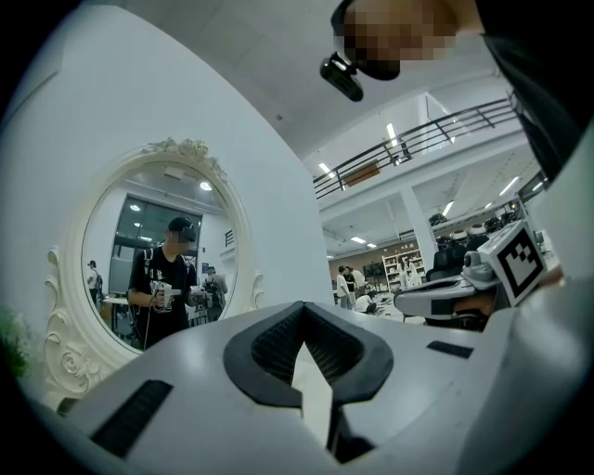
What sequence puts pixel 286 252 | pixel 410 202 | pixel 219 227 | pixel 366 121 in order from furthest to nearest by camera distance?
pixel 366 121 → pixel 410 202 → pixel 286 252 → pixel 219 227

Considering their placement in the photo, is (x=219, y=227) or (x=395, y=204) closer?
(x=219, y=227)

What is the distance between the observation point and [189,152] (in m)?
0.34

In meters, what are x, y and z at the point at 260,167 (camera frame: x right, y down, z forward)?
(-0.193, -0.348, 0.640)

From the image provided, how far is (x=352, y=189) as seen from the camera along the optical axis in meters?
2.63

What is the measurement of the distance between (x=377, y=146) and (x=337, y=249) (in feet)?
11.28

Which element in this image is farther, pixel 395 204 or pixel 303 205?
pixel 395 204

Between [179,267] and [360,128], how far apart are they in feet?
16.32

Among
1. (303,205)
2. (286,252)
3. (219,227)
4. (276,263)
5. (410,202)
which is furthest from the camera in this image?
(410,202)

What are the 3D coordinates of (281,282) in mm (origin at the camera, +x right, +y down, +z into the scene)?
(-71, 182, 545)

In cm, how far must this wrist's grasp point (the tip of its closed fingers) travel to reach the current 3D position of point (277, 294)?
44.2

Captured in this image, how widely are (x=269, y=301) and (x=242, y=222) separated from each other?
0.29m

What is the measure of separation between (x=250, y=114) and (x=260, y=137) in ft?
0.74

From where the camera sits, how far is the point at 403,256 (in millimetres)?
5051

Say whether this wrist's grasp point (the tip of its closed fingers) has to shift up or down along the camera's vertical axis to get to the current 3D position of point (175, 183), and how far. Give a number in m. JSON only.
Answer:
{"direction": "up", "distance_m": 0.224}

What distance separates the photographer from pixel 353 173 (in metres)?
2.81

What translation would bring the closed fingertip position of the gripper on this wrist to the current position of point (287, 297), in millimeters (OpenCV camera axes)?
(-57, 192, 434)

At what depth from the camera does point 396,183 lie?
83.71 inches

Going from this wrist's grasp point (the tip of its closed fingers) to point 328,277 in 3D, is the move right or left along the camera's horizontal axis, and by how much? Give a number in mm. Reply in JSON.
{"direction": "right", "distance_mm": 182}

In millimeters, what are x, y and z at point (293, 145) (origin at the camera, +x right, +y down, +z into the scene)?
(-177, -2969, 4026)

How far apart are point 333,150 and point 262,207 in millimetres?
4544

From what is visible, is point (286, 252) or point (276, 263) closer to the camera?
point (276, 263)

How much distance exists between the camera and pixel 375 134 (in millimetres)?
3452

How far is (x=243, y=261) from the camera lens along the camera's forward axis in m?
0.44

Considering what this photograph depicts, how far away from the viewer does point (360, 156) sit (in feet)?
9.19

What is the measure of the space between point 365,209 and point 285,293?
2757 millimetres

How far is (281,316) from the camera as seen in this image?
8.4 cm
